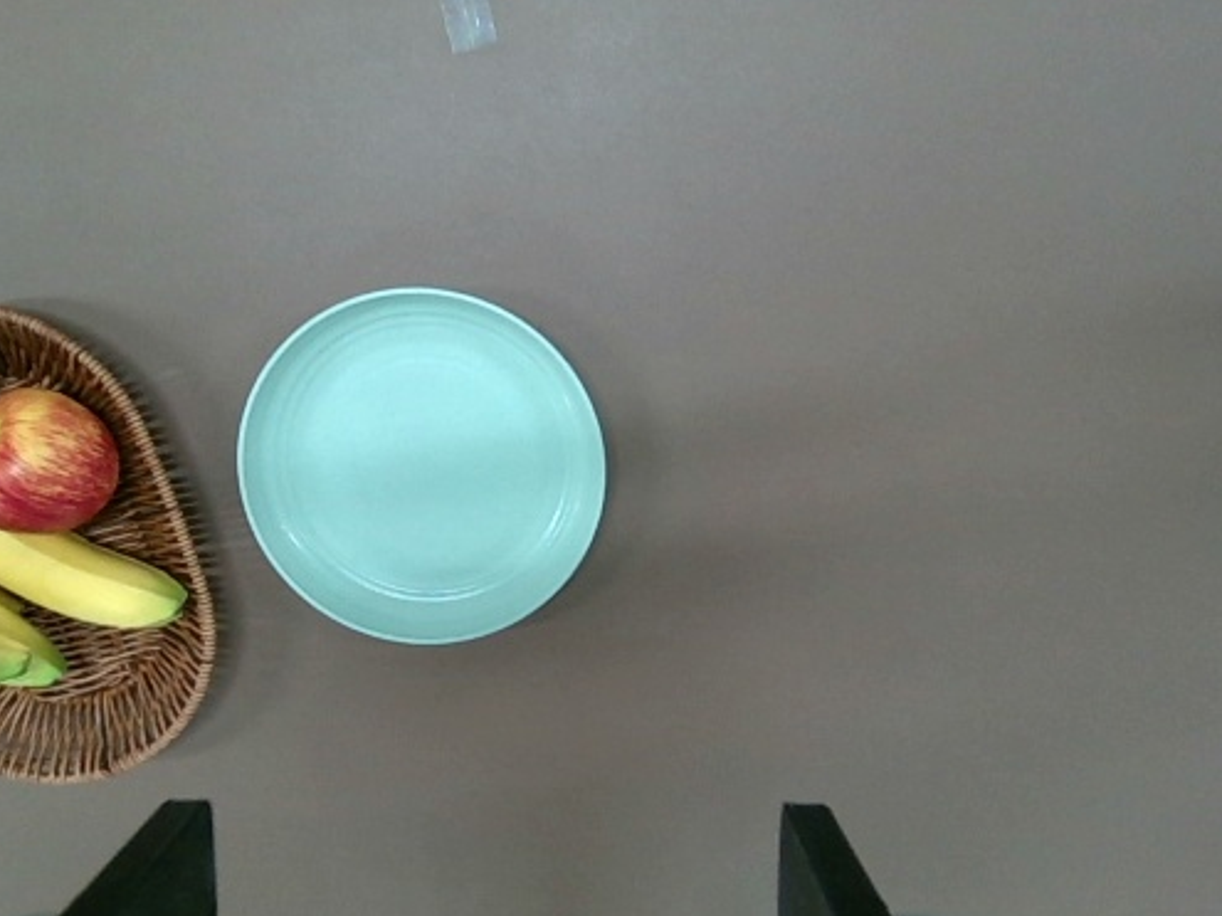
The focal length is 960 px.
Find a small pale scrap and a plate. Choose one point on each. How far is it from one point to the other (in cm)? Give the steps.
Small pale scrap: at (467, 13), depth ≈ 48.3 cm
Plate: at (423, 470), depth ≈ 53.6 cm
Difference in the image plane ≈ 23.4 cm
Depth difference = 53.6 - 48.3 = 5.3 cm
Straight-line distance = √(difference in the image plane² + depth difference²) = √(23.4² + 5.3²) = 24.0 cm
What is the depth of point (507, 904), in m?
0.608
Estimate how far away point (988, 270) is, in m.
0.511
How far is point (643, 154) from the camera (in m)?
0.499
